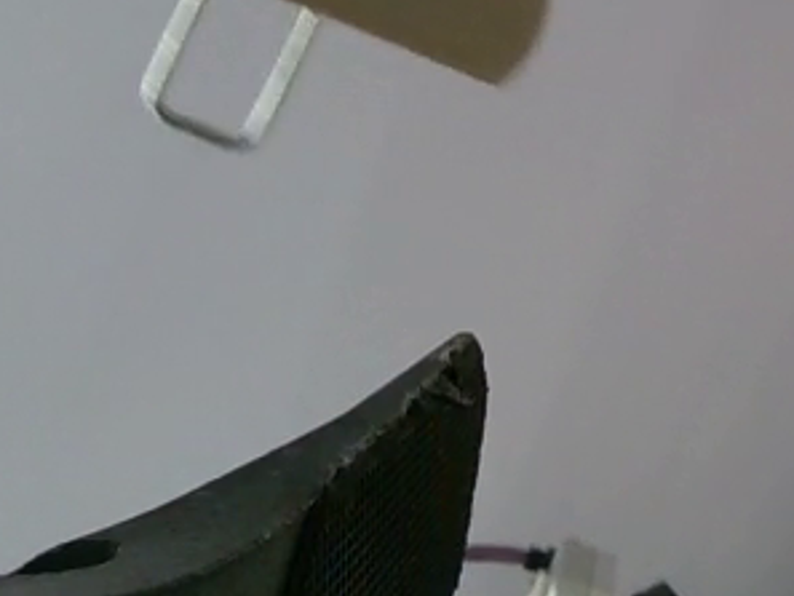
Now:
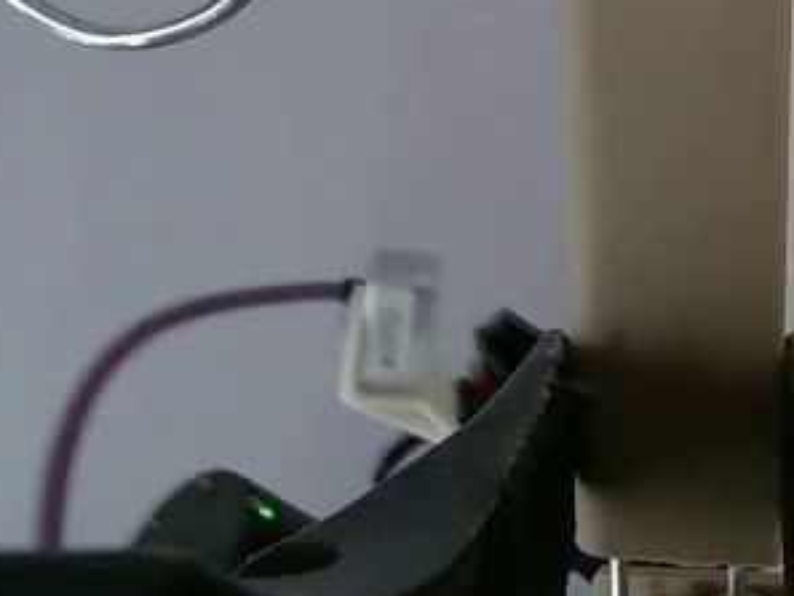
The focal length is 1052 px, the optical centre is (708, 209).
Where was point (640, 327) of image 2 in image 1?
out of view
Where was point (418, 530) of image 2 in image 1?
on the gripper
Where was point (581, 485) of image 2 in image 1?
on the gripper
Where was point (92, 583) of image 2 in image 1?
on the gripper
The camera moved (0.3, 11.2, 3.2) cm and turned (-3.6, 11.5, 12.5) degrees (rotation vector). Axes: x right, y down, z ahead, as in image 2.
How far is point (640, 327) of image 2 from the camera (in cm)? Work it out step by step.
Match in image 1: out of view, so can't triangulate
Depth ≈ 12.7 cm
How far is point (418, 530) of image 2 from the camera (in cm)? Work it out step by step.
Match in image 1: it moves with the camera, so can't triangulate
Depth ≈ 8.1 cm
